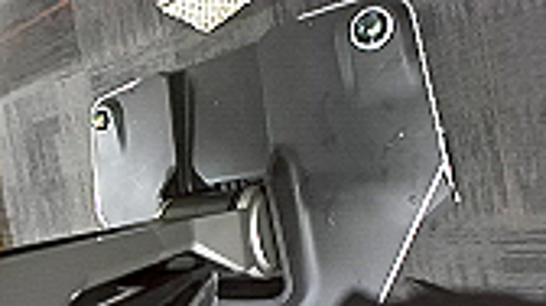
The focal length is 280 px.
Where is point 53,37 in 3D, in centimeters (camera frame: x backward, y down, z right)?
(-104.1, -43.6, -78.1)

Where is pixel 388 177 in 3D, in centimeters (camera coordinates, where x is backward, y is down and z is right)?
(-37.7, 2.9, 16.4)

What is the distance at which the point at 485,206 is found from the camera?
591mm

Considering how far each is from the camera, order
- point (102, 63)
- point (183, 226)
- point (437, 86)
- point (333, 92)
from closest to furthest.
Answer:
1. point (183, 226)
2. point (333, 92)
3. point (437, 86)
4. point (102, 63)

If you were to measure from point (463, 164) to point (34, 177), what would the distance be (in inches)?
58.88

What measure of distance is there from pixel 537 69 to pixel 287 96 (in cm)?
49.5

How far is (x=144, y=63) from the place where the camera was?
896 millimetres

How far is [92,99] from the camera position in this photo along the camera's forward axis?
100.1 centimetres

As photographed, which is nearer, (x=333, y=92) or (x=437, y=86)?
(x=333, y=92)

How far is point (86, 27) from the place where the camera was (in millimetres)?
973

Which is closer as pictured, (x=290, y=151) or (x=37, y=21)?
(x=290, y=151)

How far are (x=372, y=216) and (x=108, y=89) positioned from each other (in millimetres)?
946

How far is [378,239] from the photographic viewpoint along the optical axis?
379 millimetres

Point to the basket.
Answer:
[203, 8]

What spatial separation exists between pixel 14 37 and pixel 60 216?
74.0cm

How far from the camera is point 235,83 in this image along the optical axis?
527 mm

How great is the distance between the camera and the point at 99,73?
973 millimetres

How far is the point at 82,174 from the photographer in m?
1.056
